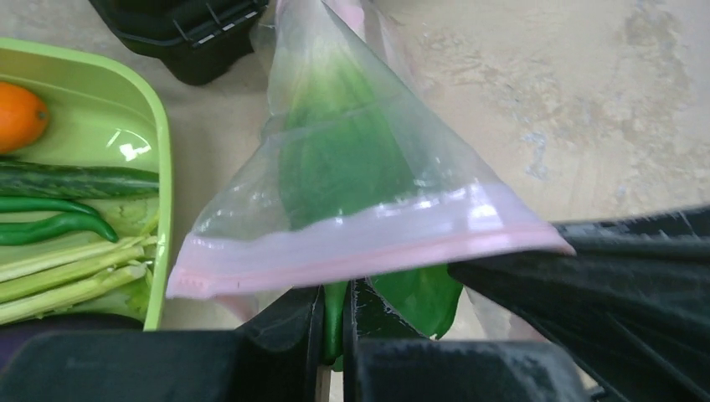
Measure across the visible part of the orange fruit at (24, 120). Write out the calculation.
True size ~ 4.6 cm
Edge pixels: (24, 89), (24, 146)
Size in the image = 146 - 89 = 57 px
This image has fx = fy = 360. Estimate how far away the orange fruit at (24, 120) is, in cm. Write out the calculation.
Distance = focal length * true size / size in the image = 360 * 4.6 / 57 = 29.1 cm
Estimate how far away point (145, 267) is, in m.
0.29
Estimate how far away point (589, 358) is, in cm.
10.1
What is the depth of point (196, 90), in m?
0.35
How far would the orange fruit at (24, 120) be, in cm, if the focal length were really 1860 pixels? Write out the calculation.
Distance = focal length * true size / size in the image = 1860 * 4.6 / 57 = 150.1 cm
